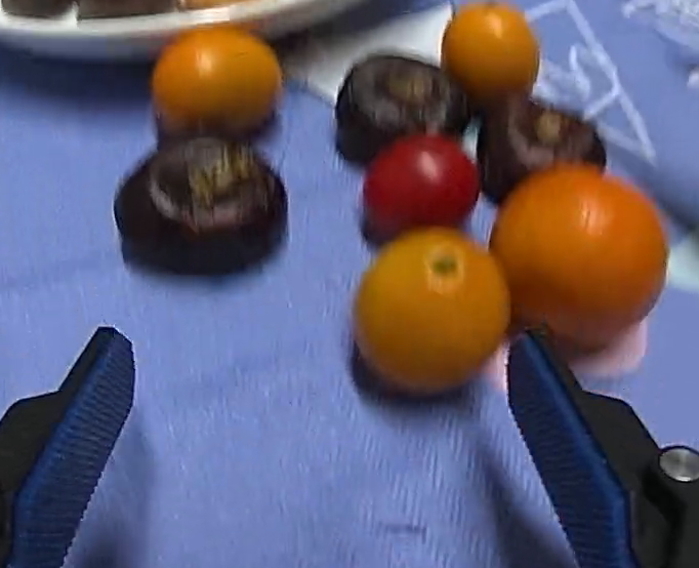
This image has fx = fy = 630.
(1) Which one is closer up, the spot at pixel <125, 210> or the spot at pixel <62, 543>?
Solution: the spot at pixel <62, 543>
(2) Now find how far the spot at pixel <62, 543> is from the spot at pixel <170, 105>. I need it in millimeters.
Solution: 133 mm
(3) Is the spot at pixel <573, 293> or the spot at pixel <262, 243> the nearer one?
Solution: the spot at pixel <573, 293>
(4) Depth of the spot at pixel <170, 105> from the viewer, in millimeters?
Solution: 176 mm
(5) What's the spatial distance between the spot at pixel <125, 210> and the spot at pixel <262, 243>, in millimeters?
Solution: 38 mm
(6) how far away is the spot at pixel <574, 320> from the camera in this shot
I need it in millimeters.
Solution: 141 mm
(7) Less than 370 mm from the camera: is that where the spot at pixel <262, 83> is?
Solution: yes
